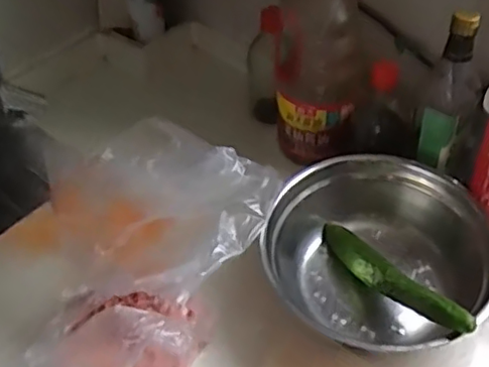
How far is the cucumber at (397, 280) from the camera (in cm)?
67.9
